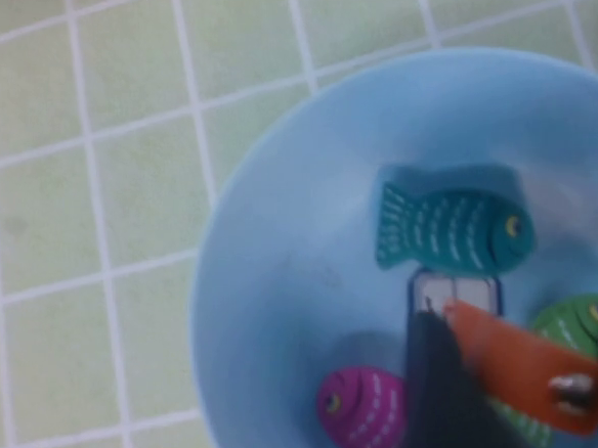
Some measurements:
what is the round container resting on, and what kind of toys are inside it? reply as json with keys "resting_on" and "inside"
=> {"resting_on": "tiled surface", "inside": "toy fish"}
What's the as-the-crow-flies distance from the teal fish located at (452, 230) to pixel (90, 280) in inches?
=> 5.0 inches
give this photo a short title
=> toy fish in a blue bowl
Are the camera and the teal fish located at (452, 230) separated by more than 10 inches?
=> no
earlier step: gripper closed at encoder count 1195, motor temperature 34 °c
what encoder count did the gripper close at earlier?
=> 1195 counts
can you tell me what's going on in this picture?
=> a blurry orange gripper tip reaches over a light blue round bowl holding colourful toy fish, set on a pale green tiled surface.
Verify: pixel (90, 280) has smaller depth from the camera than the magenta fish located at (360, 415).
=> no
